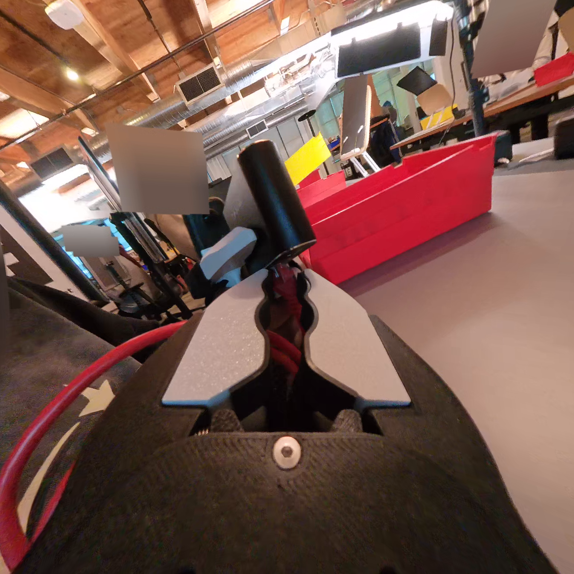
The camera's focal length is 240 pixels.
Checking: how far is the red plug seen at 284,275 from my camera right now? Use meters. 0.132 m
Check if the grey table seen at 484,310 is closer to camera than the red bin seen at 400,214. True or false? True
From where this photo was taken, how far away is the spot at 565,96? Use meters. 1.355 m
How far away does the spot at 226,278 sit from the point where this was shot? Use meters. 0.168 m
